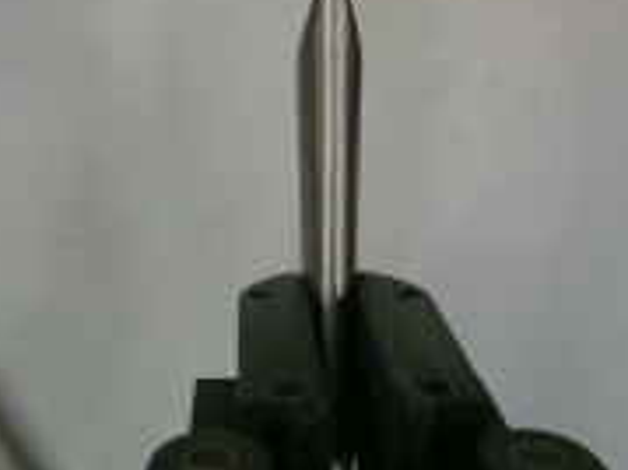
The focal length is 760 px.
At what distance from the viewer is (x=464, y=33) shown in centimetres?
16.4

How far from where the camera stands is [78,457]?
0.458 ft

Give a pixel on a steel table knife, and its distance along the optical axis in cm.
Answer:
(331, 128), 8.9 cm

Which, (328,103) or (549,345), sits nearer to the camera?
(328,103)

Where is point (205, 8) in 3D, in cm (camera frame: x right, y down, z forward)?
(-2.2, -4.5, 15.4)

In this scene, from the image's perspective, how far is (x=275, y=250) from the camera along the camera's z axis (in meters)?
0.151

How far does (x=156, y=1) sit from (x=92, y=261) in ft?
0.175

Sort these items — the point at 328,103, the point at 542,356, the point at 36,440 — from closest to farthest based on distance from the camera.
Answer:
1. the point at 328,103
2. the point at 36,440
3. the point at 542,356

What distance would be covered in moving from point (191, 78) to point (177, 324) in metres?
0.049

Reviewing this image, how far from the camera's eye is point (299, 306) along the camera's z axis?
0.087 meters

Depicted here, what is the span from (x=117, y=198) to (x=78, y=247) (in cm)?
1.2

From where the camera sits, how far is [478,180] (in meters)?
0.161

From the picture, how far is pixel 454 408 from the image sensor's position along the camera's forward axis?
70 mm

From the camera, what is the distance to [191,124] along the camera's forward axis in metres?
0.151

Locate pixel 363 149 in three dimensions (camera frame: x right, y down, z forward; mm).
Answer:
(10, -17, 157)

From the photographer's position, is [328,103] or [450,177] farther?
[450,177]

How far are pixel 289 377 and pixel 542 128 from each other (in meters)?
0.110

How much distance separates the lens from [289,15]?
0.157 m
